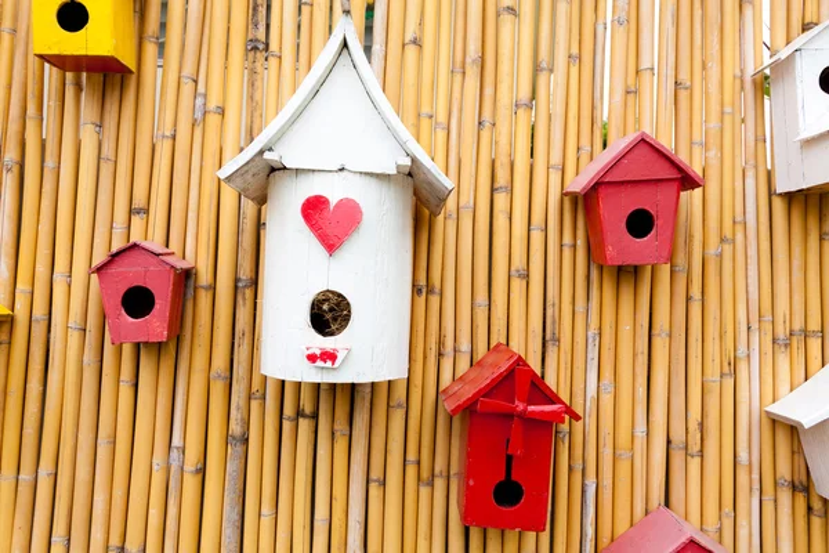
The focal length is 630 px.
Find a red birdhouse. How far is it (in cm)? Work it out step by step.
Position in the image: (504, 441)
Edge pixels: (502, 344), (507, 528)
Size in pixels = √((507 - 502)² + (528 - 344)²) = 184 px
Actual size ≈ 20.4 cm
Depth = focal length × actual size / size in pixels = 630 × 20.4 / 184 = 69.8 cm
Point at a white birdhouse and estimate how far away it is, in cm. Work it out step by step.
Position in the image: (337, 221)
Edge pixels: (335, 379), (346, 14)
Size in pixels = √((346 - 335)² + (379 - 14)²) = 365 px
Actual size ≈ 37.7 cm
Depth = focal length × actual size / size in pixels = 630 × 37.7 / 365 = 65.1 cm
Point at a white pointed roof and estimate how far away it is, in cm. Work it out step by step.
Position in the image: (339, 130)
Edge pixels: (220, 169), (419, 144)
Size in pixels = √((419 - 220)² + (169 - 144)²) = 201 px
Actual size ≈ 20.7 cm
Depth = focal length × actual size / size in pixels = 630 × 20.7 / 201 = 64.9 cm
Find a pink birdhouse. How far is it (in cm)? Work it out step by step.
Position in the image: (633, 201)
Edge pixels: (618, 264), (648, 134)
Size in pixels = √((648 - 618)² + (264 - 134)²) = 133 px
Actual size ≈ 15.4 cm
Depth = focal length × actual size / size in pixels = 630 × 15.4 / 133 = 72.9 cm
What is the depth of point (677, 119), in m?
0.817
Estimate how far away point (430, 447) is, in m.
0.788
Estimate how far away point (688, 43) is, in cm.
82.2
